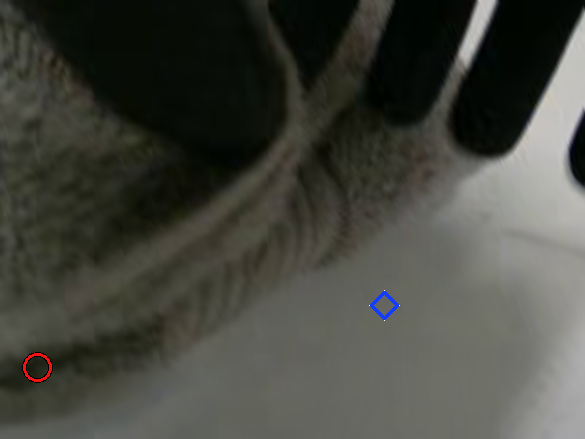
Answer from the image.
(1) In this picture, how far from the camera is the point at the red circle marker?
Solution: around 12.7 centimetres
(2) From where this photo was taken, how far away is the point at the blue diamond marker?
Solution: around 16.9 centimetres
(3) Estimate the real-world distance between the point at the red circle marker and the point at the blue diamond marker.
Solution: around 7.7 centimetres
